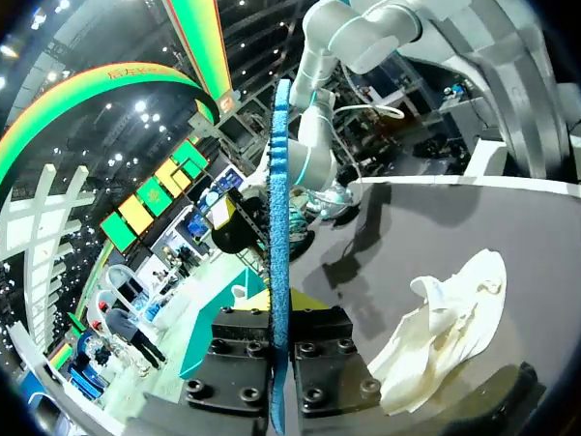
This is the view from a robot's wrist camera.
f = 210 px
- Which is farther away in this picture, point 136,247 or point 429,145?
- I think point 136,247.
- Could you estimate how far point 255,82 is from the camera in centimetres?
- Roughly 556 cm.
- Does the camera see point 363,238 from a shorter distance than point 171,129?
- yes
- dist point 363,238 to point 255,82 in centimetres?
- About 682 cm.
